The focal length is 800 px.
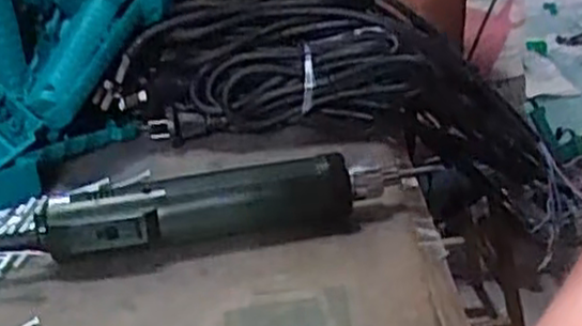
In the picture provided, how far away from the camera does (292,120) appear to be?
63.0 centimetres

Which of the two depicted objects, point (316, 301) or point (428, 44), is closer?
point (316, 301)

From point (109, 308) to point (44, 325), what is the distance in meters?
0.034

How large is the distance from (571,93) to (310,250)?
250.5 centimetres

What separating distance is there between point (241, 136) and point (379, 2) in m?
0.157

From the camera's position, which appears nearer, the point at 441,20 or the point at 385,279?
the point at 385,279

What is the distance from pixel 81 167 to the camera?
0.610 m

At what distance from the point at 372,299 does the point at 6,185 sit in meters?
0.259

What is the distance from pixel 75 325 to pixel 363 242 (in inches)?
6.68

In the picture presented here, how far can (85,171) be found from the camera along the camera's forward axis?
1.993ft

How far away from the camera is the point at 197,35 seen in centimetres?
62.4

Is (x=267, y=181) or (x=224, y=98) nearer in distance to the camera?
(x=267, y=181)

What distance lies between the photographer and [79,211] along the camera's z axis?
0.477 metres

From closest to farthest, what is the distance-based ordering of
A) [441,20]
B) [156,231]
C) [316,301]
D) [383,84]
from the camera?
[316,301] → [156,231] → [383,84] → [441,20]

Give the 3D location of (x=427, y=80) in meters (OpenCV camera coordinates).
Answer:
(0.106, -0.063, 0.610)

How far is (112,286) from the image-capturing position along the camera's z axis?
0.456 m

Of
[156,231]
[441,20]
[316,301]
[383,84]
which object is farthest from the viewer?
[441,20]

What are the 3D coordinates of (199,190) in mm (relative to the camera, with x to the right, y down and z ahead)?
(-54, 17, 483)

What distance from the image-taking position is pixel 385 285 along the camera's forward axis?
43.4 centimetres

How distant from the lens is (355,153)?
0.605 metres

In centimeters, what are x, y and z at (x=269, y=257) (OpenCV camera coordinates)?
(-1.2, 5.6, 47.3)

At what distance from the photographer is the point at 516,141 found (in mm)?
646

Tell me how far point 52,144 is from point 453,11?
14.04 inches
